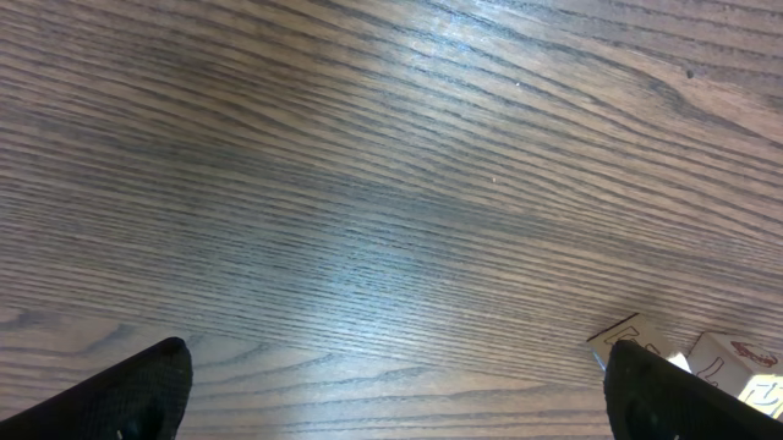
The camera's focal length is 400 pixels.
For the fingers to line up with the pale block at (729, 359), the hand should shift 0.169m right.
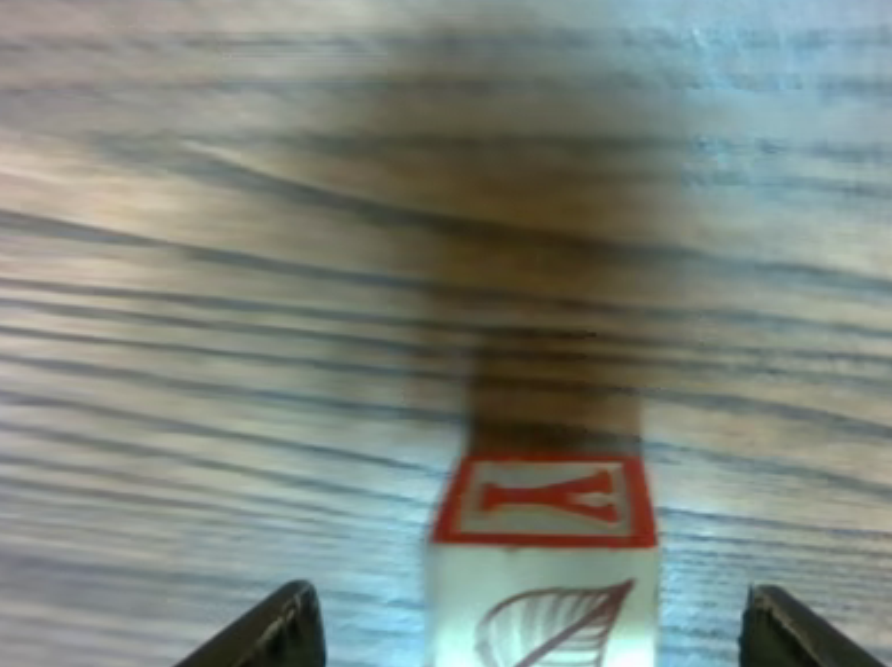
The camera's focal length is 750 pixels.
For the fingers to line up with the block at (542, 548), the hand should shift 0.002m right.
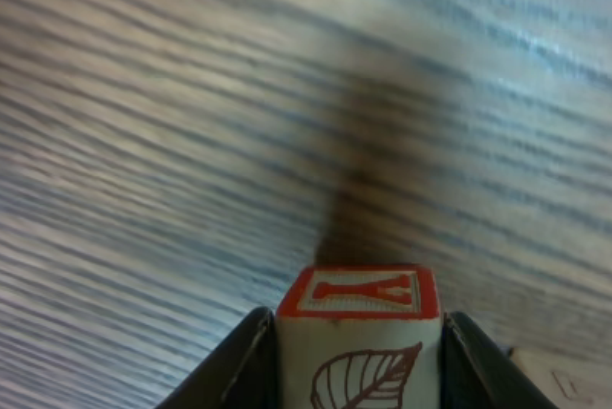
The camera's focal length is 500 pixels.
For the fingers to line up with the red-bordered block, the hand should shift 0.004m right.
